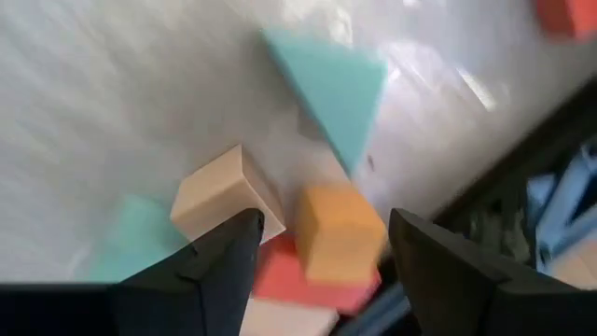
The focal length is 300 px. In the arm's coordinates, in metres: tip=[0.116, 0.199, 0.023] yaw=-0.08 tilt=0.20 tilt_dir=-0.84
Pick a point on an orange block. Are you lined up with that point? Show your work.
Orange block: at (338, 231)
Going straight down, the gripper lands at: (310, 175)
Offset right in the picture ≈ 0.006 m
Offset up in the picture ≈ -0.011 m
Picture right, in the arm's axes = (cos(yaw), sin(yaw)) = (cos(-0.08), sin(-0.08)) = (0.997, -0.080)
Picture up, in the arm's axes = (-sin(yaw), cos(yaw)) = (0.080, 0.997)
Move = offset right × picture right + offset up × picture up = 0.006 × (0.997, -0.080) + (-0.011) × (0.080, 0.997) = (0.005, -0.011) m
Goal = tip + move = (0.116, 0.199) + (0.005, -0.011) = (0.121, 0.188) m
Distance to move = √(0.005² + (-0.011)²) = 0.012 m
Lined up (within 0.02 m)? 0.012 < 0.02, so yes
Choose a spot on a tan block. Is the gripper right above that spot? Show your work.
Tan block: at (222, 194)
Going straight down, the gripper lands at: (310, 175)
Offset right in the picture ≈ -0.035 m
Offset up in the picture ≈ 0.012 m (measured parallel to the ground, though from here the point appears below the landing spot)
Picture right, in the arm's axes = (cos(yaw), sin(yaw)) = (cos(-0.08), sin(-0.08)) = (0.997, -0.080)
Picture up, in the arm's axes = (-sin(yaw), cos(yaw)) = (0.080, 0.997)
Move = offset right × picture right + offset up × picture up = -0.035 × (0.997, -0.080) + 0.012 × (0.080, 0.997) = (-0.034, 0.015) m
Goal = tip + move = (0.116, 0.199) + (-0.034, 0.015) = (0.082, 0.214) m
Distance to move = √((-0.034)² + 0.015²) = 0.037 m
Lined up (within 0.02 m)? 0.037 ≥ 0.02, so no
